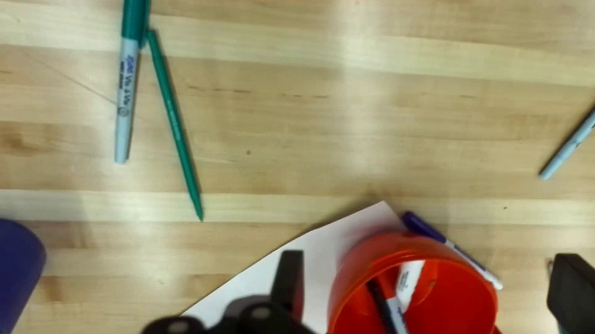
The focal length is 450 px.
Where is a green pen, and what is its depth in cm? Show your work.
Pixel: (169, 98)
Opposite edges: (150, 29), (202, 220)
Apparent size = √((202 − 150)² + (220 − 29)²) = 198 px
Real size ≈ 14.4 cm
Depth = focal length × real size / apparent size = 450 × 14.4 / 198 = 32.7 cm
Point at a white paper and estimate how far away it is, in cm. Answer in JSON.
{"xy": [327, 241], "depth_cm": 39.7}
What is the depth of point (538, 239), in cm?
44.2
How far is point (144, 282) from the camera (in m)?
0.389
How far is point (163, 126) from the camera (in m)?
0.337
